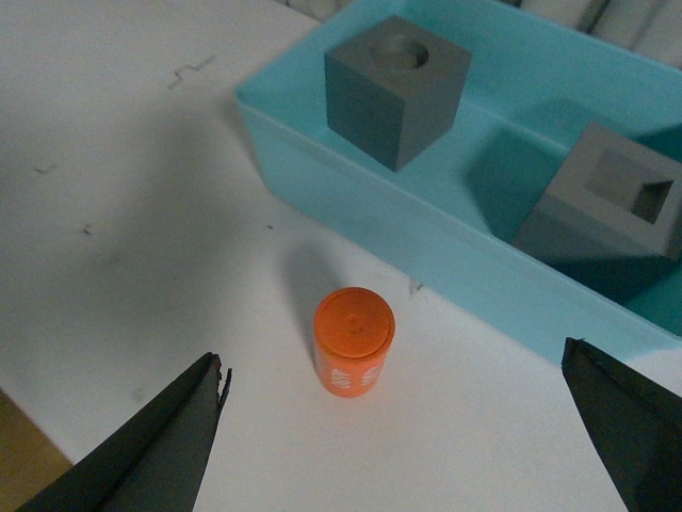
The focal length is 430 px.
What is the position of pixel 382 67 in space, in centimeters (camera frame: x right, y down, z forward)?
(3.3, -15.8, 34.6)

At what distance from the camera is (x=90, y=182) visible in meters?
0.389

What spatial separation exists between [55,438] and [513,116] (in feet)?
1.548

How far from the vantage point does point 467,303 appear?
32.0 centimetres

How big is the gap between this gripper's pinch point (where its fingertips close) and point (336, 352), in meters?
0.133

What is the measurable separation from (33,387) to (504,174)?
42.2 centimetres

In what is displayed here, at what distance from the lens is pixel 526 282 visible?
253 mm

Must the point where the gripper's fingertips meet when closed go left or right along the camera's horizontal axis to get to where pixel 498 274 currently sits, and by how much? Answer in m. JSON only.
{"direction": "right", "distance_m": 0.090}

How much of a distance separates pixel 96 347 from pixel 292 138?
209mm

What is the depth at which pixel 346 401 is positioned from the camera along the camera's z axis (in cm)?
29.6

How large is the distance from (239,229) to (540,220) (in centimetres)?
23.9

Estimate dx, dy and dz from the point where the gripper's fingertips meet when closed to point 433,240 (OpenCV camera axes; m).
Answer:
(0.052, -0.036, 0.180)

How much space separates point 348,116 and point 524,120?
181mm

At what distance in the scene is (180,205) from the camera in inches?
14.82

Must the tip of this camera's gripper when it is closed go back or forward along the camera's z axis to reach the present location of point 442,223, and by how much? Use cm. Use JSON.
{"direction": "forward", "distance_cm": 15.8}

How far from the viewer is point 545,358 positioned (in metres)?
0.314

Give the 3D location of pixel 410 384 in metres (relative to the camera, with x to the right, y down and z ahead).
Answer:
(0.049, 0.088, 0.303)

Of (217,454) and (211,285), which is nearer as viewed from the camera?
(217,454)

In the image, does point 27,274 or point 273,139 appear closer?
point 273,139

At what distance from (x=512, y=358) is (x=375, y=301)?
137 mm

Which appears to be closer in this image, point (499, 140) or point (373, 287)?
point (373, 287)

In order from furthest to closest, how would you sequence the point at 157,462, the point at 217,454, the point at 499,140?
the point at 499,140, the point at 217,454, the point at 157,462

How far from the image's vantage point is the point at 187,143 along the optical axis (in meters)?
0.415

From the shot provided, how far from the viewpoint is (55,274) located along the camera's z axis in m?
0.340

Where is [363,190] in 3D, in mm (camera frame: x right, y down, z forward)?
(15, -47, 282)

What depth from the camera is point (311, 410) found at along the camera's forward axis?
292 millimetres

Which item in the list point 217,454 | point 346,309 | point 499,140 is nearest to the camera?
point 346,309
